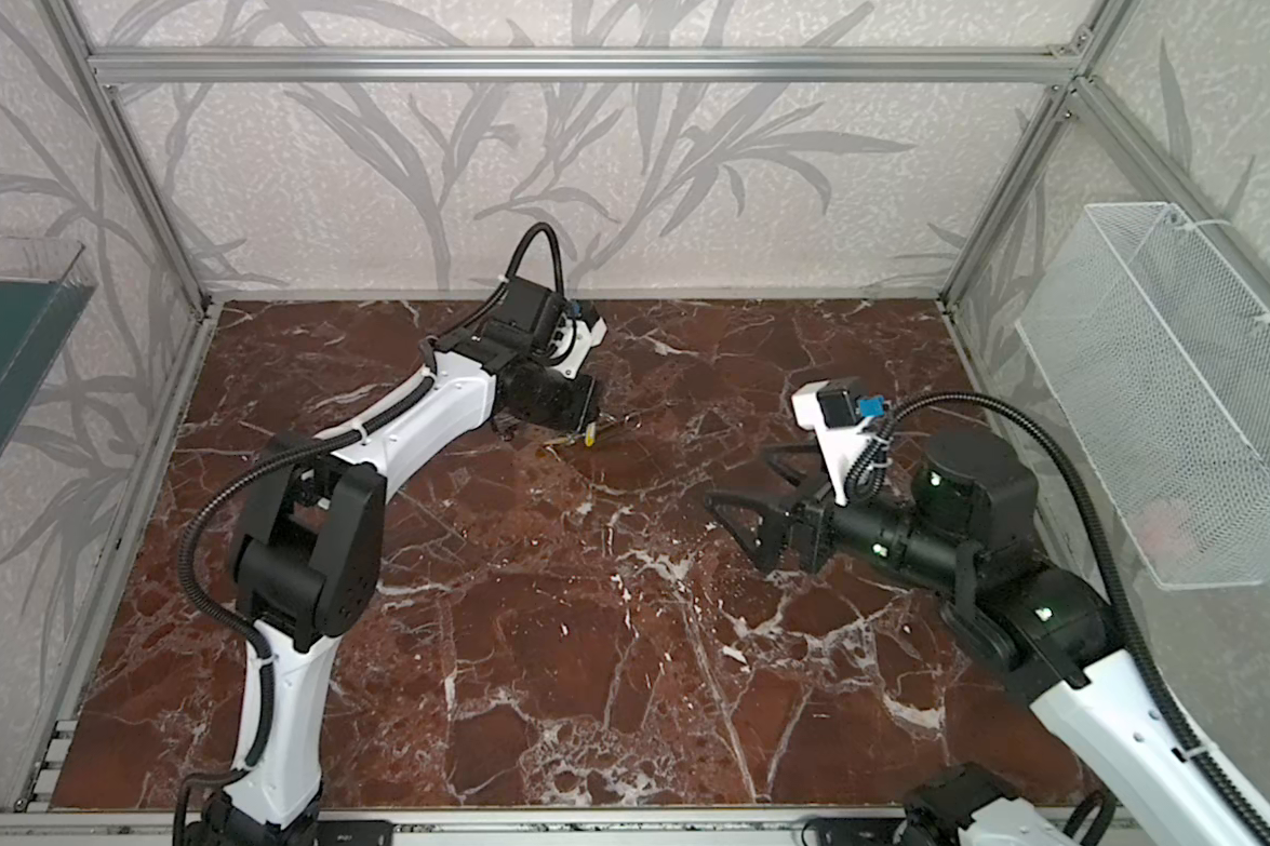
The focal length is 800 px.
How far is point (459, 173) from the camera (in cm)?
112.5
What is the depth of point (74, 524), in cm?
96.7
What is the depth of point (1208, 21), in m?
0.818
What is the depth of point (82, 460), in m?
0.992
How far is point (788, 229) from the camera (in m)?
1.204
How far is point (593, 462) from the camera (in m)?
1.044
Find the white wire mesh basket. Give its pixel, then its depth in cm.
(1217, 473), 78.4 cm
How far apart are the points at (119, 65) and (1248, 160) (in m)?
1.222
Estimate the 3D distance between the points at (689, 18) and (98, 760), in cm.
105.1
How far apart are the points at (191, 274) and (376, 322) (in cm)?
29.4
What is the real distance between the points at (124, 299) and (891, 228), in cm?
111.5
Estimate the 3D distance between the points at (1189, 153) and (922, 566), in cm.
61.0
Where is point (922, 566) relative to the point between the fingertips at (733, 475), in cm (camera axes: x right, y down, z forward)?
11.0, 5.0, -11.9
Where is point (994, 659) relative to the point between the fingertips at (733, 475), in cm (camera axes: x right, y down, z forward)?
12.2, 9.2, -19.1
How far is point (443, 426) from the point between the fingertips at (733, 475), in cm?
25.9
